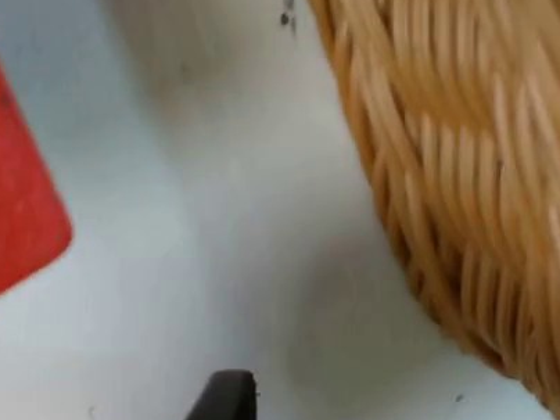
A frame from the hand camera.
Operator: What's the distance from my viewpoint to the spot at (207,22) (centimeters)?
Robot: approx. 14.6cm
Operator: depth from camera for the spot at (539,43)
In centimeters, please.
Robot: approx. 10.2cm
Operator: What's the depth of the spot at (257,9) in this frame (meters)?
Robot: approx. 0.153m
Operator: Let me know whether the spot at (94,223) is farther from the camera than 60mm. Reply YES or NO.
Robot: YES
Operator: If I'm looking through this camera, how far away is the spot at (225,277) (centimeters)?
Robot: approx. 15.2cm
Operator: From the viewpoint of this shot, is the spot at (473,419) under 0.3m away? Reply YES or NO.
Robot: YES
